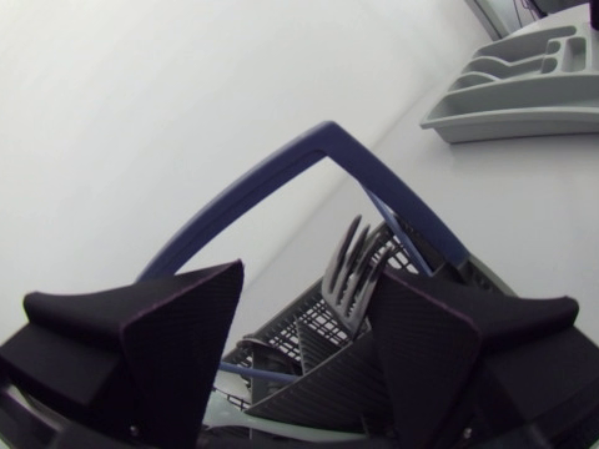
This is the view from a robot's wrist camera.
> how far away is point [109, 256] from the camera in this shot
Looks like 571 mm.
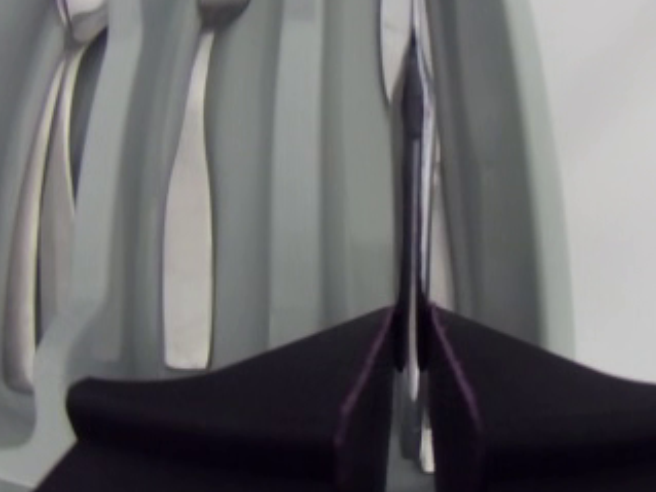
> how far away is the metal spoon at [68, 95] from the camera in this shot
Looks like 155 mm.
